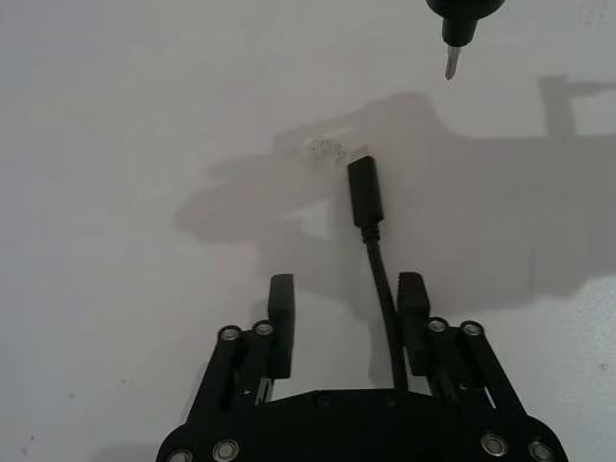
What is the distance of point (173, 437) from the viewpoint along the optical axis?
0.334ft

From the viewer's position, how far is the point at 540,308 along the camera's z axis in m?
0.160

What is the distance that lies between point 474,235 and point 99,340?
156 mm

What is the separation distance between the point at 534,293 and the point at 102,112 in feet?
0.710

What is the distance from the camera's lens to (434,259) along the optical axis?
17.4cm

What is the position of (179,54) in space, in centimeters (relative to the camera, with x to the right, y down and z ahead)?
(-6.6, -9.1, 24.3)

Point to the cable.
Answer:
(365, 198)

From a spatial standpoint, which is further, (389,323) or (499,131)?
(499,131)

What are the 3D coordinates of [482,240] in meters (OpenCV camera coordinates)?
(0.066, 0.004, 0.173)

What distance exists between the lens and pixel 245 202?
201 mm

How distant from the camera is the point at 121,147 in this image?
0.748 ft

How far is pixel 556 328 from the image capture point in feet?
0.512

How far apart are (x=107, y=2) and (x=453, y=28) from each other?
222mm

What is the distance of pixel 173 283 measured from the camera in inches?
7.65

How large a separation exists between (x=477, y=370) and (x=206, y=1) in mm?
229

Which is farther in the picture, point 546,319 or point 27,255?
point 27,255

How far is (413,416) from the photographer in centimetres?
10.3

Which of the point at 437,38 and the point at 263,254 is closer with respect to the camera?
the point at 263,254
